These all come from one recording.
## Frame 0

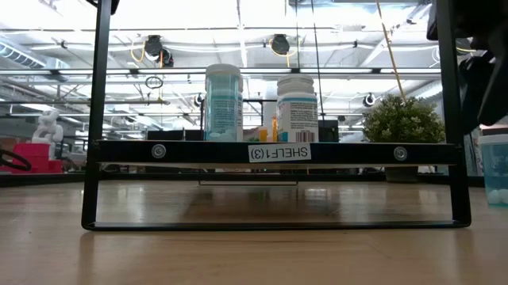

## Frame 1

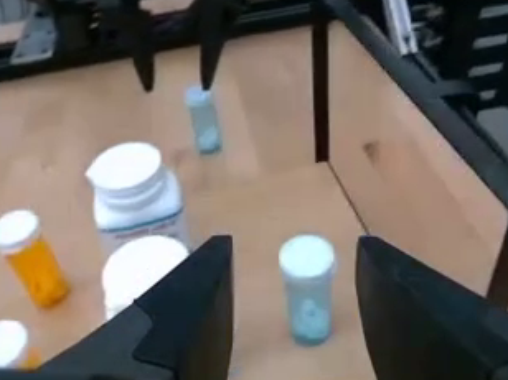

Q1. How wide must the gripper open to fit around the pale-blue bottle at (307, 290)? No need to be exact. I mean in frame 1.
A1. The pale-blue bottle at (307, 290) has a width of 2 centimetres.

